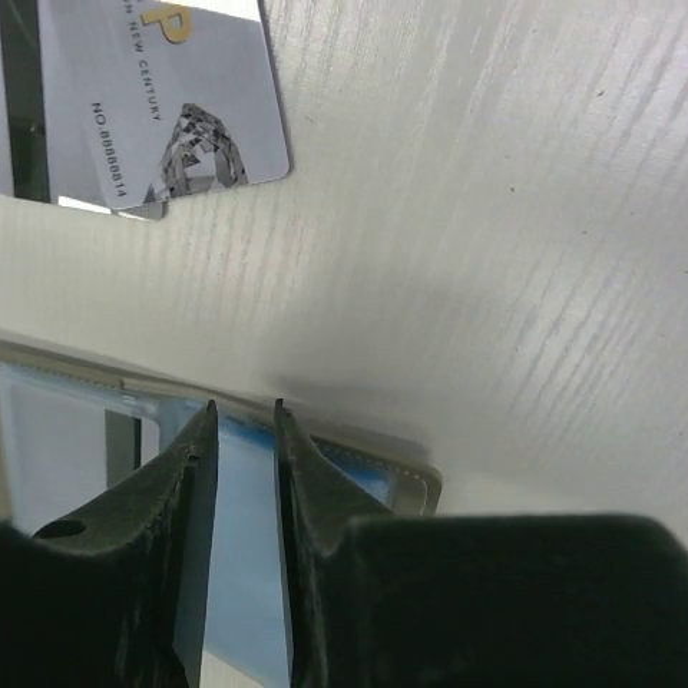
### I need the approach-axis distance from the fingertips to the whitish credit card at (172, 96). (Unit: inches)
2.3 in

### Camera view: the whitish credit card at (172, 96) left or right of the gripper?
left

